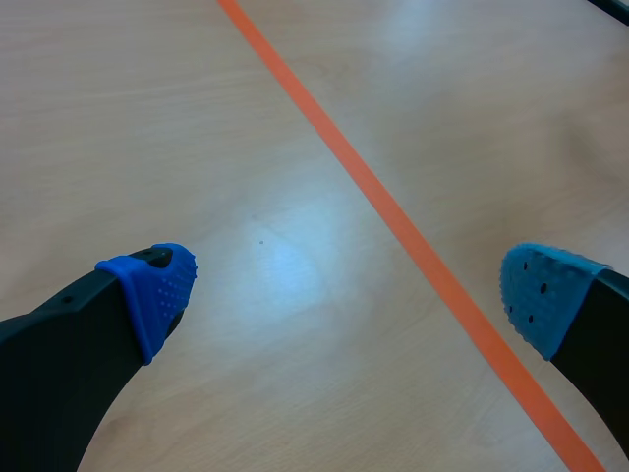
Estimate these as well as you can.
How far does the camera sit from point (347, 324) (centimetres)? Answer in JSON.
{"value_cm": 23.2}
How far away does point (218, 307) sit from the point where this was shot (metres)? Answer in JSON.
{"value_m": 0.224}
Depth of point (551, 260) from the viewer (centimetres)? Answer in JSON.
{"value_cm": 9.1}
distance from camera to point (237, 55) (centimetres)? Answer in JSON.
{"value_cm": 35.1}
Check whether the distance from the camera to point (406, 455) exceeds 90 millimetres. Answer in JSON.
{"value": true}
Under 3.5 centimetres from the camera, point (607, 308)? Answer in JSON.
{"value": false}
